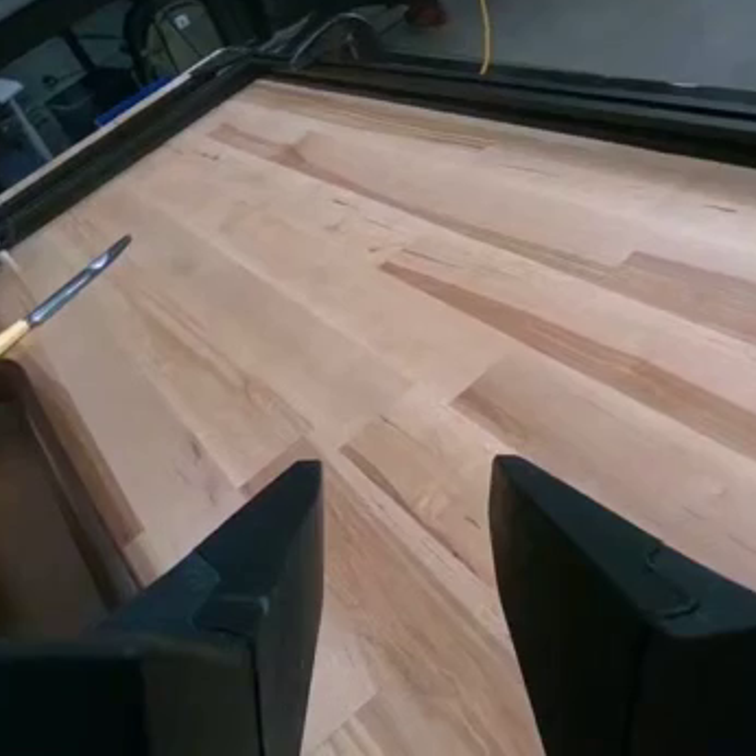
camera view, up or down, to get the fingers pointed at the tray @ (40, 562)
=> Shift down.
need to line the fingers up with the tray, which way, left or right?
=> For the tray, it's left.
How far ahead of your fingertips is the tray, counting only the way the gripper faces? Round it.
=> The tray is 18 cm ahead.
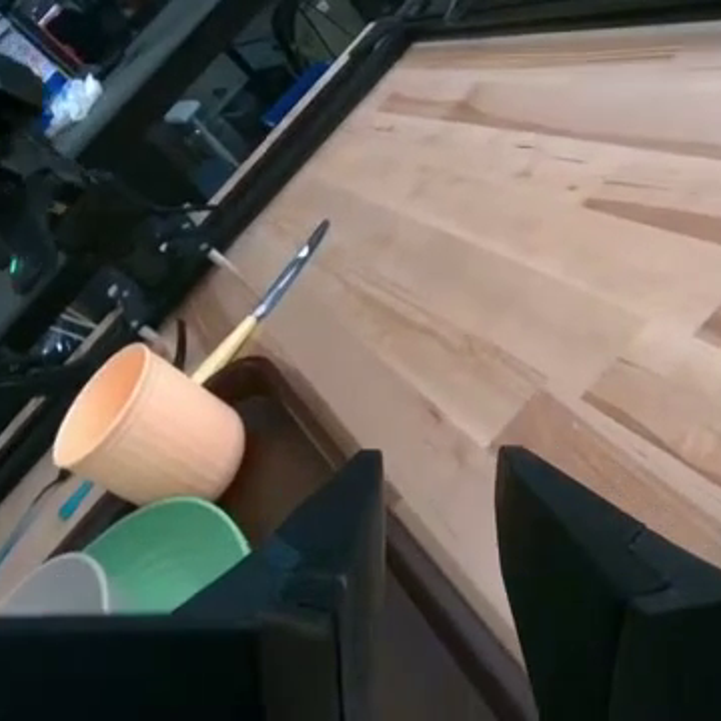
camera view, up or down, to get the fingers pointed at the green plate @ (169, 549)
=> Shift down.
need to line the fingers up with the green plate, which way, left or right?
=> For the green plate, it's left.
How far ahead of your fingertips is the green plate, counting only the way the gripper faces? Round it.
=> The green plate is 23 cm ahead.
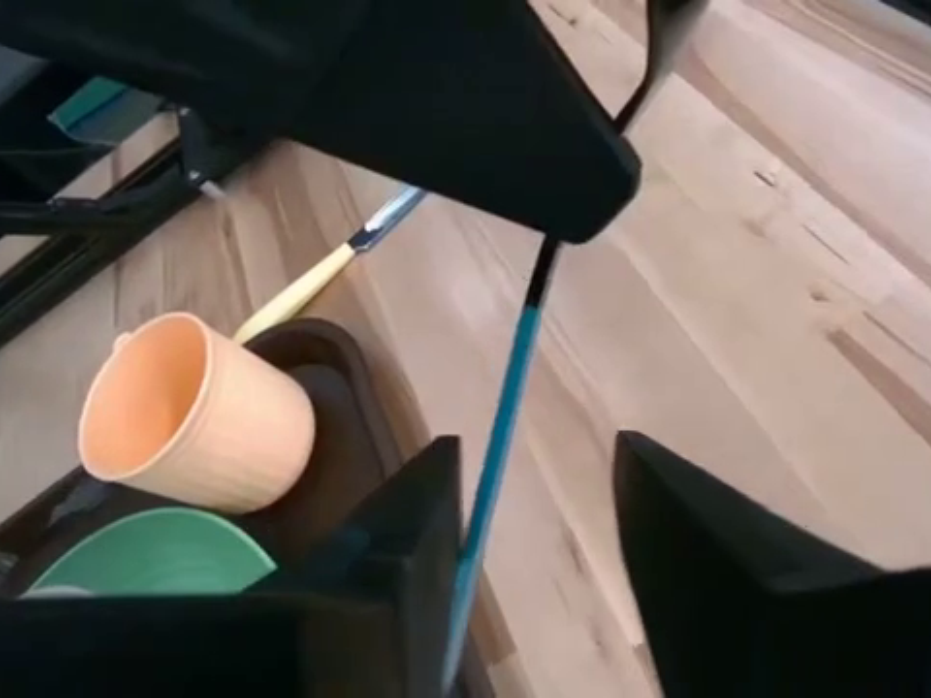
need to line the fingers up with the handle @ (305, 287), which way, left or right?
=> For the handle @ (305, 287), it's left.
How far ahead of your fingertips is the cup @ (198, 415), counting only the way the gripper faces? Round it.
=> The cup @ (198, 415) is 15 cm ahead.
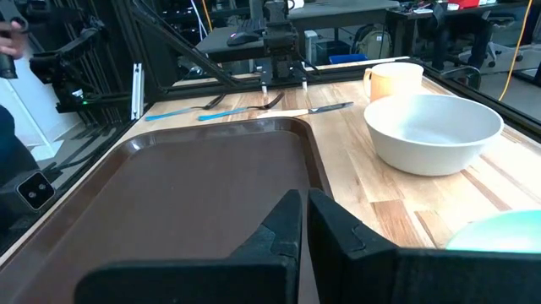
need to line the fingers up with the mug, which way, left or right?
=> For the mug, it's right.
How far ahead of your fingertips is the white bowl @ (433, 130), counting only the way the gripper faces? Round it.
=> The white bowl @ (433, 130) is 33 cm ahead.
